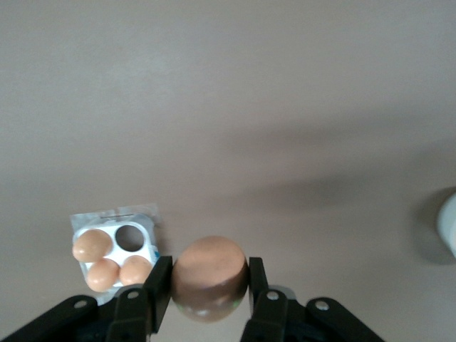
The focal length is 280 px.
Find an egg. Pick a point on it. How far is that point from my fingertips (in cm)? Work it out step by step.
Where the fingertips would meet: at (211, 272), depth ≈ 16.4 cm
Egg: at (94, 245), depth ≈ 35.1 cm
Ahead = object depth - fingertip depth = 35.1 - 16.4 = 18.7 cm
Right of the fingertips ≈ -16.3 cm
Down from the fingertips ≈ 3.4 cm
Distance = √(ahead² + right² + down²) = √(18.7² + (-16.3)² + 3.4²) = 25.0 cm
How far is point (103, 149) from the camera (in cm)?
36.9
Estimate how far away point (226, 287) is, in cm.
13.9
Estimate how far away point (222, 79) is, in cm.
33.9
